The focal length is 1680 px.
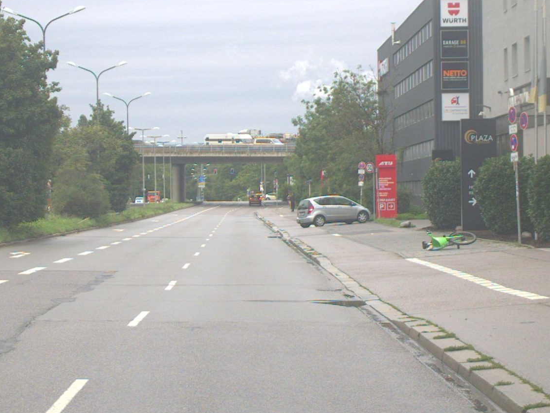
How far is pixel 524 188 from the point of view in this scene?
49.0 meters

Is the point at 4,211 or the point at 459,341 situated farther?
the point at 4,211

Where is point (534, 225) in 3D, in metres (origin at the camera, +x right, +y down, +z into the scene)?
(7.60, 0.56, 49.34)

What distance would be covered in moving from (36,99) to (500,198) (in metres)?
16.8

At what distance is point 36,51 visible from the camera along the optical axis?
57415mm

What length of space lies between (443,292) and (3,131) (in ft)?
109

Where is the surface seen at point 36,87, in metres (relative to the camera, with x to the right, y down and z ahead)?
(-8.08, -4.00, 56.57)

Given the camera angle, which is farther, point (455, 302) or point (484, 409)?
point (455, 302)

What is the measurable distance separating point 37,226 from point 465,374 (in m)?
48.9

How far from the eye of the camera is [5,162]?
56132 mm

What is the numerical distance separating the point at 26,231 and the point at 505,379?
43.8 meters

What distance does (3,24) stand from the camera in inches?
2234

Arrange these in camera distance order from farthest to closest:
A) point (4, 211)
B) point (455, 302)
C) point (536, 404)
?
point (4, 211), point (455, 302), point (536, 404)

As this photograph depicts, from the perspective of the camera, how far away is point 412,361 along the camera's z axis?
52.0 ft

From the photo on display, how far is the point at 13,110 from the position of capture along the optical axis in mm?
56293

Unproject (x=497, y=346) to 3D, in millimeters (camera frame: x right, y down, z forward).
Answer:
(2081, 1301, 15768)

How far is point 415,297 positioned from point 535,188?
2389 cm

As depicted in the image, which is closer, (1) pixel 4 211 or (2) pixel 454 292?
(2) pixel 454 292

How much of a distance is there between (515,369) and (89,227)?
2562 inches

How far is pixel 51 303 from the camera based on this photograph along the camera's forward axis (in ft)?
80.6

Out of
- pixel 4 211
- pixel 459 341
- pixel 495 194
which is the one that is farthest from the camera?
pixel 4 211

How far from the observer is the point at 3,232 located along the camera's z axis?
5461cm

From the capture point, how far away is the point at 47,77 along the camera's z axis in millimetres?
57260
